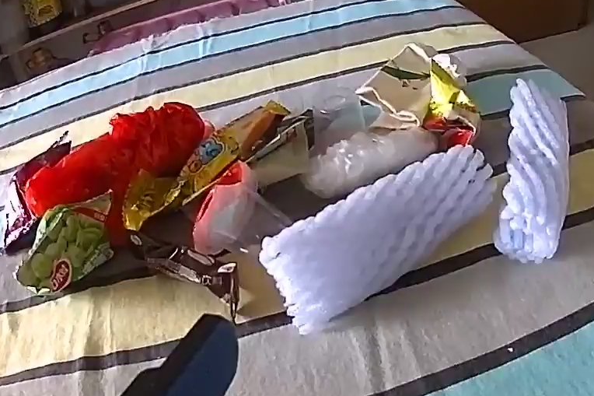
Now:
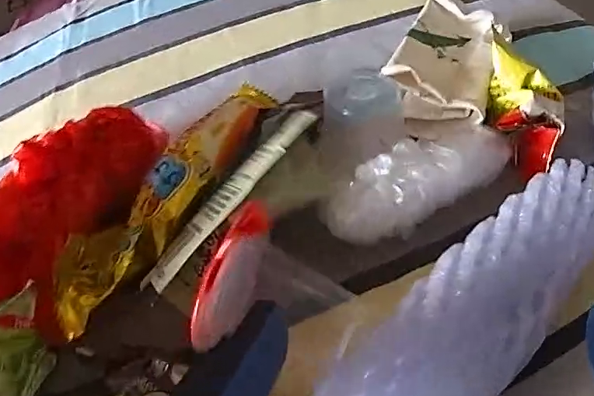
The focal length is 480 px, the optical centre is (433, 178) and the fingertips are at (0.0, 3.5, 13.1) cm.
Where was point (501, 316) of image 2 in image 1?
[390, 231]
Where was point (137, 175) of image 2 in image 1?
[190, 148]
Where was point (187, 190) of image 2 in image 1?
[222, 159]
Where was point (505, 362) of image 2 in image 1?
[389, 261]
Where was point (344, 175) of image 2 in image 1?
[318, 153]
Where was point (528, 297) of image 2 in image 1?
[413, 224]
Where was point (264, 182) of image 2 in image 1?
[269, 157]
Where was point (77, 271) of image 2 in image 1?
[141, 196]
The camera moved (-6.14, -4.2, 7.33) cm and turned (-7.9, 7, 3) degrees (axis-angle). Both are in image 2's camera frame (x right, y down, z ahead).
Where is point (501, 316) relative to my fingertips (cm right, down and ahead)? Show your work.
Same point in image 1: (390, 231)
Lens distortion: small
Corrected for the turn = (390, 231) rotated by (7.9, -7, -3) degrees = (331, 169)
Shift in x = 331 − 501 = -170 px
Pixels from centre = 331 − 433 = -102 px
Depth = (focal length × move right − pixels from centre × move ahead) / shift = (480 × (-6.14) − (-102) × 7.33) / (-170) = (-2947.2 − (-747.66)) / (-170) = -2199.54 / (-170) = 12.9 cm
Right of the camera = (x − centre x) × depth / focal length = (501 − 433) × 12.9 / 480 = 1.8 cm
Down from the camera = (y − centre y) × depth / focal length = (316 − 178) × 12.9 / 480 = 3.7 cm
Offset = (right, down, depth) − fingertips = (1.8, 3.7, 12.9) − (0.0, 3.5, 13.1) = (1.8, 0.2, -0.2) cm
Between the fingers? yes
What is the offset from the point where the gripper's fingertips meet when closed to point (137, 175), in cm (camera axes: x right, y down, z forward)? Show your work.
Same point in image 1: (190, 148)
Lens distortion: significant, but it mostly cancels in the depth
Corrected for the turn = (190, 148) rotated by (7.9, -7, -3) degrees = (103, 91)
Shift in y = 91 − 175 = -84 px
Pixels from centre = 91 − 178 = -87 px
Depth = (focal length × move down − pixels from centre × move ahead) / shift = (480 × (-4.2) − (-87) × 7.33) / (-84) = (-2016 − (-637.71)) / (-84) = -1378.29 / (-84) = 16.4 cm
Right of the camera ≈ -11.8 cm
Down from the camera ≈ -0.1 cm
Offset = (right, down, depth) − fingertips = (-11.8, -0.1, 16.4) − (0.0, 3.5, 13.1) = (-11.8, -3.6, 3.3) cm
Between the fingers? no
